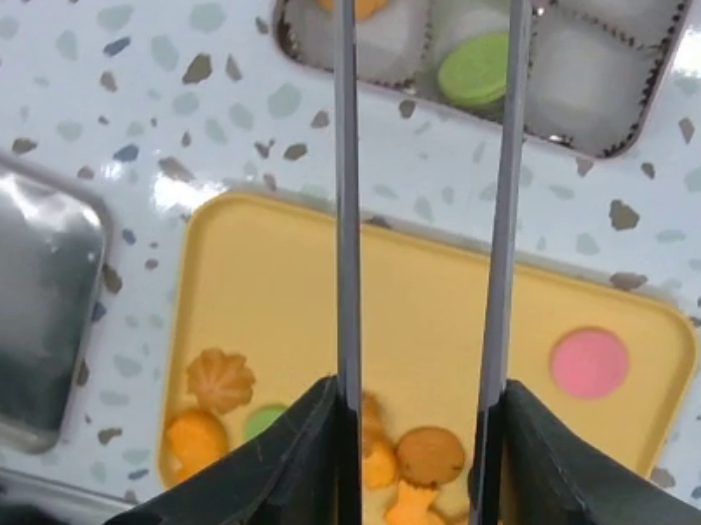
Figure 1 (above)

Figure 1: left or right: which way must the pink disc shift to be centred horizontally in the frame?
left
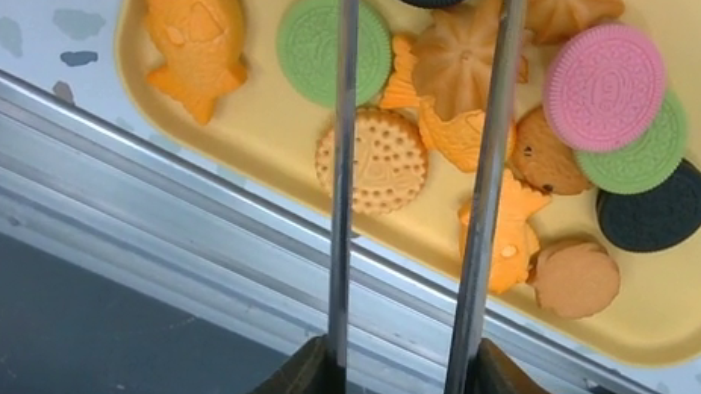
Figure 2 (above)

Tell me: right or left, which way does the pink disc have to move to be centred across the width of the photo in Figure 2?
left
